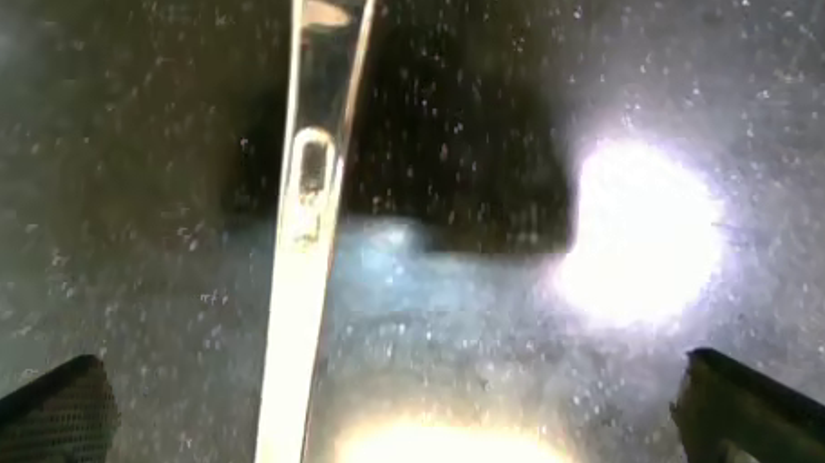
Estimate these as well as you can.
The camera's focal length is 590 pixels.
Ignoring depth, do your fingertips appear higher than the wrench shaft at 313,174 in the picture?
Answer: No.
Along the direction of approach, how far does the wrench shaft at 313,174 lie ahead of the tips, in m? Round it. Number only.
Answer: 0.04
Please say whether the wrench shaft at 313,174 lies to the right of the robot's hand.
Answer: No.
